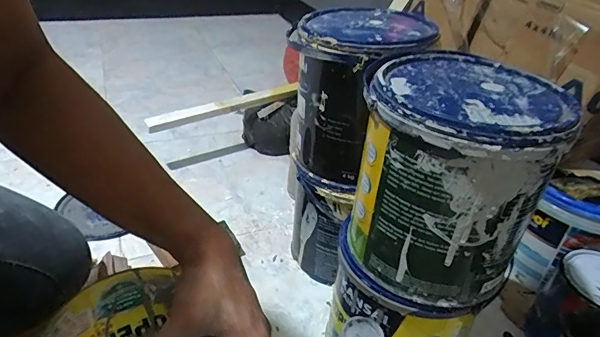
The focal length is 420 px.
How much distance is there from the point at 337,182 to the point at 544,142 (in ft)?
0.96

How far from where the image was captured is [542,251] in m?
0.67

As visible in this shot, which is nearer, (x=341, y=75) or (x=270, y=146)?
(x=341, y=75)

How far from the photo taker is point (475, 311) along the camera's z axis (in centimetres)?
43.3

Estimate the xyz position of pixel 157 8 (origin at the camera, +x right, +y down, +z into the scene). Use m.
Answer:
(-0.672, -0.755, 1.968)

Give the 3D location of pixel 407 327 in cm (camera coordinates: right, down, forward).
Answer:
(11.5, 16.9, 44.6)

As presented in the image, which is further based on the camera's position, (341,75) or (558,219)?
(558,219)

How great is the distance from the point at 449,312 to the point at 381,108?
0.732ft

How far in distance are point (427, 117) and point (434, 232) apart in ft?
0.36

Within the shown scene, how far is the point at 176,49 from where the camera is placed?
1.74m

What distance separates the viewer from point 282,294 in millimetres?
667

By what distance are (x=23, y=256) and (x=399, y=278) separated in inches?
17.10

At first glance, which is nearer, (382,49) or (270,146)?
(382,49)

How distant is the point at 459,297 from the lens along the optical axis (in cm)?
41.1

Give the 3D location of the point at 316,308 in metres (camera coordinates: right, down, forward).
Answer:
(0.026, 0.216, 0.644)

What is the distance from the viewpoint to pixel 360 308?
1.563 feet

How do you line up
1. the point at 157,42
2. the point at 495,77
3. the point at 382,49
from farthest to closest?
1. the point at 157,42
2. the point at 382,49
3. the point at 495,77

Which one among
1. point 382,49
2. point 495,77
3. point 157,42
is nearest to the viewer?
point 495,77

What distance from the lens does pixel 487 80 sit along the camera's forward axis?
0.41m

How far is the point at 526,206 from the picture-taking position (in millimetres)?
363

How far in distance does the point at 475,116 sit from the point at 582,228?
0.40 m

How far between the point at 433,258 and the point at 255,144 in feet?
2.30

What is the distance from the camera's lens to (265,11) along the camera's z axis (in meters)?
2.05
